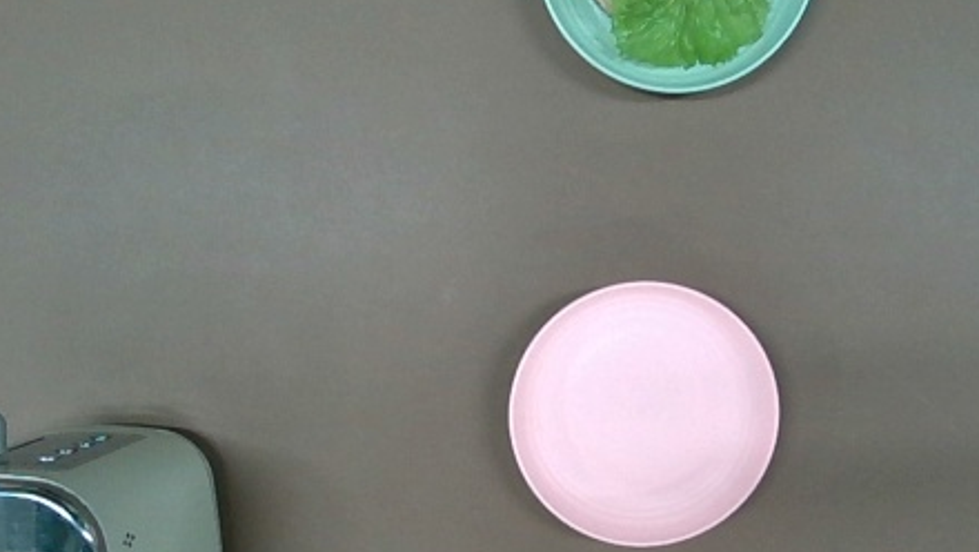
(1) Ignore everything else; how wide is the pink plate at (646, 388) in mm?
Solution: Roughly 202 millimeters.
(2) Range to the pink plate at (646, 388) in mm?
Solution: That's 664 millimeters.
